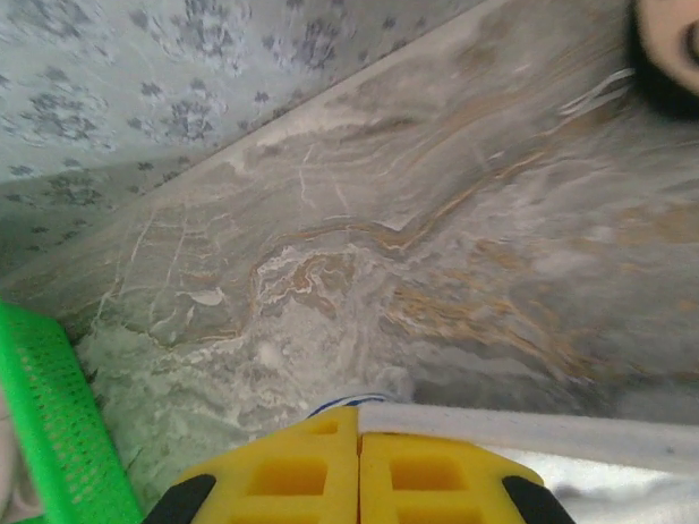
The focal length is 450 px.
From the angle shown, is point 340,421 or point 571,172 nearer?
point 340,421

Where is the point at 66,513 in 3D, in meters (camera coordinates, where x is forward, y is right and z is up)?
(0.246, -0.158, -0.140)

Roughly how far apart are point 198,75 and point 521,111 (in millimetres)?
233

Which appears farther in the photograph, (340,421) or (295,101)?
(295,101)

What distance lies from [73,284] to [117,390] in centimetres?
10.6

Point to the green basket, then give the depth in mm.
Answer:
[52,423], 281 mm

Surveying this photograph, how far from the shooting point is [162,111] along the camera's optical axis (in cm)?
32.8

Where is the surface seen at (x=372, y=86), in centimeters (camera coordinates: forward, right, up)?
(35.6, 1.8, 14.0)

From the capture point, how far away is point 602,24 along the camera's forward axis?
1.047ft

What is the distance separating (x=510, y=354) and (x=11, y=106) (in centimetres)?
35.4

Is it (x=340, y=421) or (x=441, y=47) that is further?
(x=441, y=47)

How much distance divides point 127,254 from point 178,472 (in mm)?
183

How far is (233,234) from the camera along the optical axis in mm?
361

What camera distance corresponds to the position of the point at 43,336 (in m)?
0.334

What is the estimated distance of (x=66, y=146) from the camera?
321 millimetres

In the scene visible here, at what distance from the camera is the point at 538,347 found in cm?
29.0

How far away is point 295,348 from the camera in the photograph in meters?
0.330

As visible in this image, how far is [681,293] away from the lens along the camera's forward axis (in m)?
0.275
